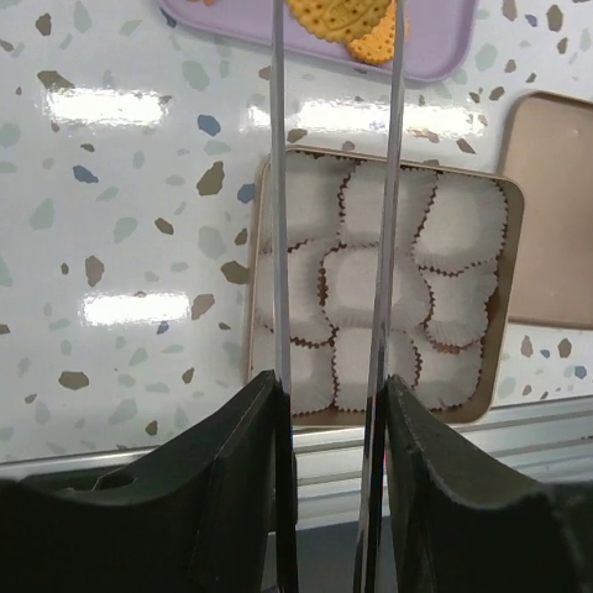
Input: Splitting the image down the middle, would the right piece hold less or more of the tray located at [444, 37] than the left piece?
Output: more
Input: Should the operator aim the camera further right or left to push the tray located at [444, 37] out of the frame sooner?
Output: left
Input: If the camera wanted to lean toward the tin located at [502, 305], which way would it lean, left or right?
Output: right
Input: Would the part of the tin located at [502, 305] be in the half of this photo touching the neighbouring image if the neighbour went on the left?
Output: no
